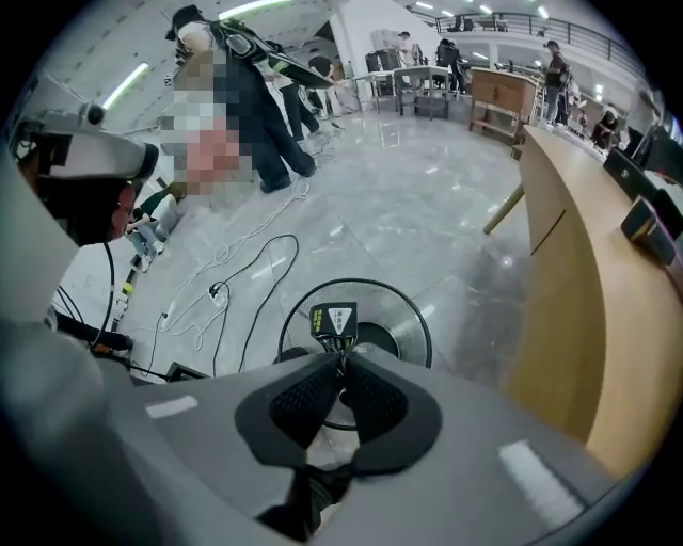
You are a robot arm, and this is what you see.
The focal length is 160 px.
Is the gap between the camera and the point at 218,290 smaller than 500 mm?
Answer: No.
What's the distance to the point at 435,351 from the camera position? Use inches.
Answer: Approx. 16.1 in.
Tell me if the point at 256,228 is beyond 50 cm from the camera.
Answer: Yes.
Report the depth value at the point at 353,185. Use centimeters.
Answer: Approx. 93.8 cm.
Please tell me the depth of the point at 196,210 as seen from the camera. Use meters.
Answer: Approx. 1.724 m.
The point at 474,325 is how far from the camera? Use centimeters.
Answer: Approx. 40.9 cm.
